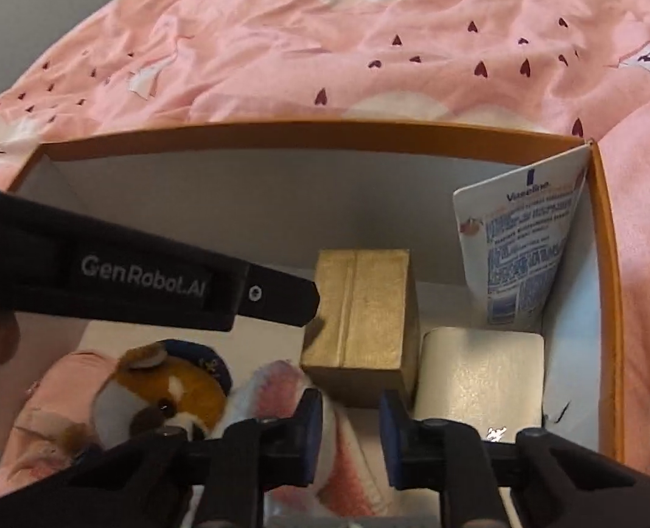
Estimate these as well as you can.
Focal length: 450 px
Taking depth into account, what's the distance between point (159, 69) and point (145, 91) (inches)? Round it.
2 inches

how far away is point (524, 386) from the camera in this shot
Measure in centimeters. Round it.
18 centimeters

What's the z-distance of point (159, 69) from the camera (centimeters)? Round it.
48 centimeters

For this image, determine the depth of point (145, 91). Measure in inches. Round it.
18 inches

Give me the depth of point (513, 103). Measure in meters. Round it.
0.30 meters

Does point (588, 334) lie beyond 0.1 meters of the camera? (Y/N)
Y

